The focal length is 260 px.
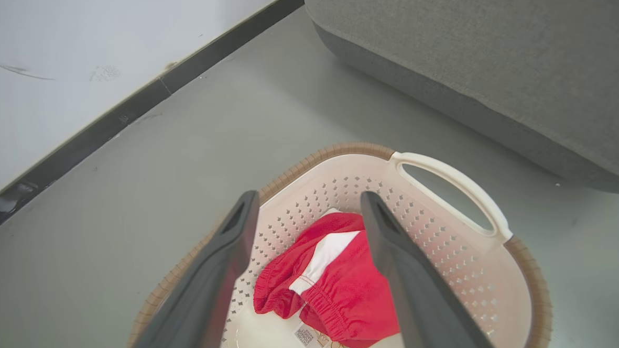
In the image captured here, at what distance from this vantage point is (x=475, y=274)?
9.17 inches

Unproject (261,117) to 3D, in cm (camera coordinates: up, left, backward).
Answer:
(11.3, 9.5, -50.8)

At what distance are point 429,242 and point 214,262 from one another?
10.38 inches

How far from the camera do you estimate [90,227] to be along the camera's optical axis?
1.397 ft

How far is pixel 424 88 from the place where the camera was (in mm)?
376

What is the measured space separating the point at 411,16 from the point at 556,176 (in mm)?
344

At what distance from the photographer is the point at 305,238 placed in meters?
0.314

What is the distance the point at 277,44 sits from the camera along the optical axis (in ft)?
2.015

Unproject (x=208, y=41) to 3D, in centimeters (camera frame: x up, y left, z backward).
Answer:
(29.4, 22.2, -56.5)

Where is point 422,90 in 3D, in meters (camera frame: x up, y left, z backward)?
(0.128, -0.173, -0.385)

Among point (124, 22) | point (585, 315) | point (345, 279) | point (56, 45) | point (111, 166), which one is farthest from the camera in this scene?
point (111, 166)

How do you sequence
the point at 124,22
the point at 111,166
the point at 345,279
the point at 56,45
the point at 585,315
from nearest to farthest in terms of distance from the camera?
the point at 345,279 < the point at 585,315 < the point at 56,45 < the point at 124,22 < the point at 111,166

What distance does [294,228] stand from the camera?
12.27 inches

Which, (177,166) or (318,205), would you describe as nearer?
(318,205)

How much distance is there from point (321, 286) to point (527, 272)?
6.63 inches

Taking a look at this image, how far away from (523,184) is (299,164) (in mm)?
376

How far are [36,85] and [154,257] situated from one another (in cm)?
34.0

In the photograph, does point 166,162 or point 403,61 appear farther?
point 166,162

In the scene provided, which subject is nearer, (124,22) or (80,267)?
(80,267)

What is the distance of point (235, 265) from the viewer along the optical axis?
8.0cm

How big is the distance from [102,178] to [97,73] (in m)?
0.191

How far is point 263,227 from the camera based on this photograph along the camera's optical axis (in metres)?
0.267

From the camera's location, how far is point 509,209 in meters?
0.368
